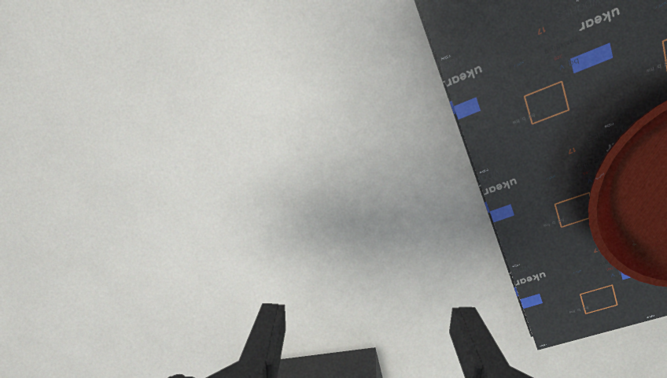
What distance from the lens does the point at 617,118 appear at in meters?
0.166

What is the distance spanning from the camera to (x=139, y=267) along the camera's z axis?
0.731ft

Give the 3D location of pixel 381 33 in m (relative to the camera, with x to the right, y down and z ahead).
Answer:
(0.019, -0.063, 0.170)

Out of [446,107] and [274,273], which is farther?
[274,273]

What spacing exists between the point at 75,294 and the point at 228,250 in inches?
3.72

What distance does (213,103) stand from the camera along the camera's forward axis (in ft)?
0.610

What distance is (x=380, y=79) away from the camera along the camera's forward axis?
17.7cm

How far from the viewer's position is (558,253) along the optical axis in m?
0.191

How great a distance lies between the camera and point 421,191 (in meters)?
0.195

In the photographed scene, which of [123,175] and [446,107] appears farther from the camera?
[123,175]

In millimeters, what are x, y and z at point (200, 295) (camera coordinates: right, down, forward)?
(-71, 57, 227)

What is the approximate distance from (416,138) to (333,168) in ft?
0.129

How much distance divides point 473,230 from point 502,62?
0.258ft

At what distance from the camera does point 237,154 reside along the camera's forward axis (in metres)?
0.194

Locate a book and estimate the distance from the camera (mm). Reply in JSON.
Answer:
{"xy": [551, 140], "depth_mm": 171}

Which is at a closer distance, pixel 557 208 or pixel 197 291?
pixel 557 208

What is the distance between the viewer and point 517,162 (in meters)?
0.176

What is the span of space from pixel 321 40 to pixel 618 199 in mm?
139
